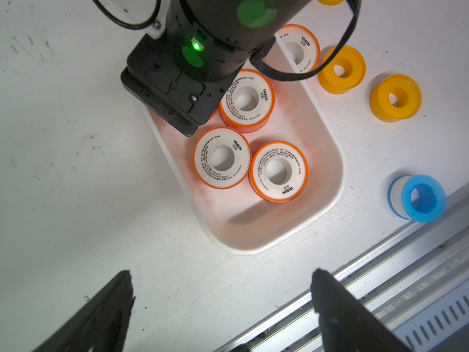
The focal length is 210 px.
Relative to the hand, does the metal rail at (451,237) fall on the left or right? right
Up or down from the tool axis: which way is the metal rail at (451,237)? down
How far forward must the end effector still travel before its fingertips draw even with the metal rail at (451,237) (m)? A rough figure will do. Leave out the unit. 0.14
